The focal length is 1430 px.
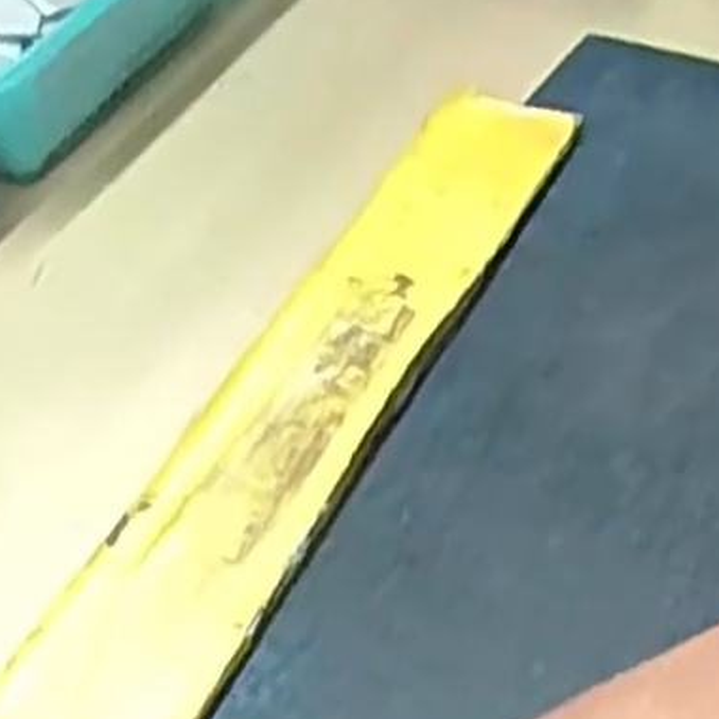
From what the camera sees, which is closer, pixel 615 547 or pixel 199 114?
pixel 615 547

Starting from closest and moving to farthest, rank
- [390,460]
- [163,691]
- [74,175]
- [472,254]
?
[163,691]
[390,460]
[472,254]
[74,175]

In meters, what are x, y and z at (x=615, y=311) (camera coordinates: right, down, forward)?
(0.072, -0.014, 0.403)

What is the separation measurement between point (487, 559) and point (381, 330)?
8.3 centimetres

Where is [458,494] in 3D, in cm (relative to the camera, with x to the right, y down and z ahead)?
(2.4, 3.3, 35.6)

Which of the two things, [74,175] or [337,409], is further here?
[74,175]

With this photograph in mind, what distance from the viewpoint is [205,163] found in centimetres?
51.9

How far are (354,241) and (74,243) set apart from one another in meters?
0.112

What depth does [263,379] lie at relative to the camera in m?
0.393

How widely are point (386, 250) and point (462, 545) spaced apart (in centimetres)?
10.9

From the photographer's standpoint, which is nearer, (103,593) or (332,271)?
(103,593)

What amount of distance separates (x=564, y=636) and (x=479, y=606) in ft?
0.069

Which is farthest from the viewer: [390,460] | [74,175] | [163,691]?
[74,175]

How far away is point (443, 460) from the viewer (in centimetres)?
36.3

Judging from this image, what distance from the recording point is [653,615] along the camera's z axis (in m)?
0.327

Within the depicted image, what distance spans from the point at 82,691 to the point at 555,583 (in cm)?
11.0

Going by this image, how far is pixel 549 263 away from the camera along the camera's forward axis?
421 millimetres

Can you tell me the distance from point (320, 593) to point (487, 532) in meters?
0.043

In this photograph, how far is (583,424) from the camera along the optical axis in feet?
1.227

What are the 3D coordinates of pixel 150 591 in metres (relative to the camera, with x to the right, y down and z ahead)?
(-0.049, 0.055, 0.340)

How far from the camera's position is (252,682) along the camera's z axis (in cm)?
32.6

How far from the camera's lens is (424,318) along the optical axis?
40.2cm

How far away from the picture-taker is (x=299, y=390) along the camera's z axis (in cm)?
38.7
